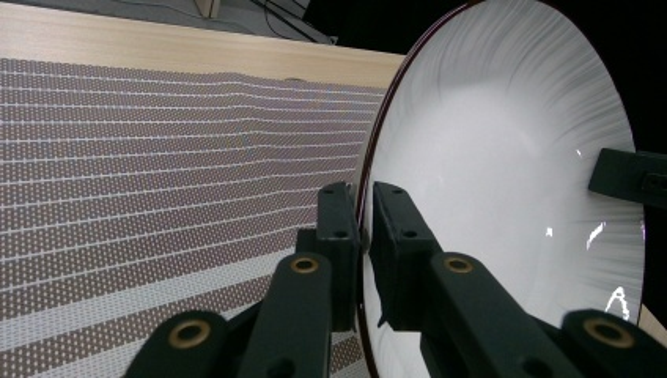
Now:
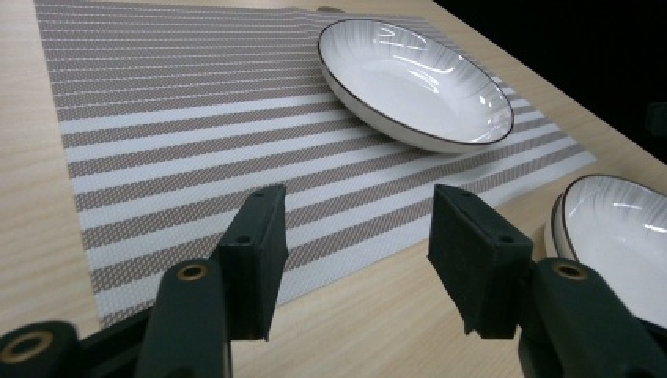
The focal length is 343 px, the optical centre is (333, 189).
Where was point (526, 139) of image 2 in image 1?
hidden
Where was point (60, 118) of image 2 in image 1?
out of view
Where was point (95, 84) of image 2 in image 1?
out of view
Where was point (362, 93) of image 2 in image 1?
hidden
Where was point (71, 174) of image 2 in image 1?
out of view
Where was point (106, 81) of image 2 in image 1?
out of view
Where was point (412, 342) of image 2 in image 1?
out of view
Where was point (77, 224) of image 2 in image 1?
out of view
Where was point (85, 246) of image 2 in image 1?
out of view
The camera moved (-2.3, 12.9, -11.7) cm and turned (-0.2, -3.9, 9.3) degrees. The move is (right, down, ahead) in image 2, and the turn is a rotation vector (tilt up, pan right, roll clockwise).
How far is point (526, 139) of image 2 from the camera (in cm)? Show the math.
In image 1: hidden, so can't triangulate
Estimated depth ≈ 35.0 cm
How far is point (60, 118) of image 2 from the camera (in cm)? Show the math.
In image 1: out of view, so can't triangulate
Estimated depth ≈ 20.1 cm
